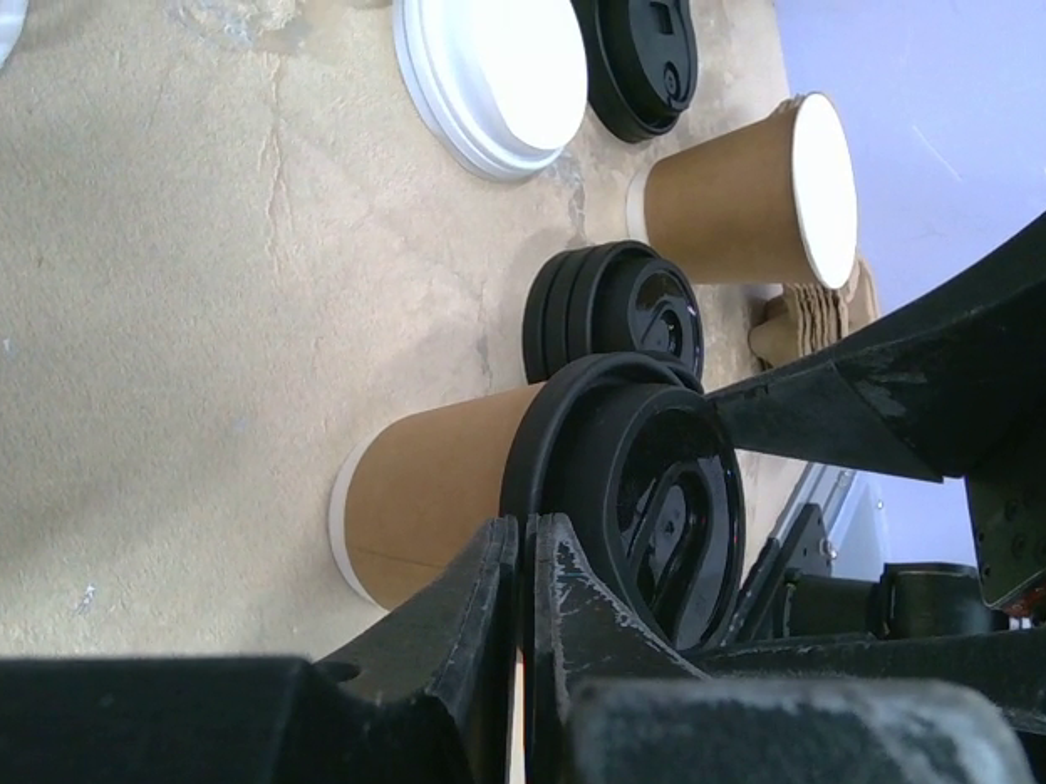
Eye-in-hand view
If the camera's view of one object were obstructed by the other after lining them up, which would be doing the obstructing, the black lid at pixel (629, 468) or the brown cup at pixel (753, 221)?

The black lid.

If the black lid at pixel (629, 468) were perfectly sharp in this shot, would any blur on the brown cup at pixel (753, 221) come from it being in front of the focus or behind the focus?

Behind the focus.

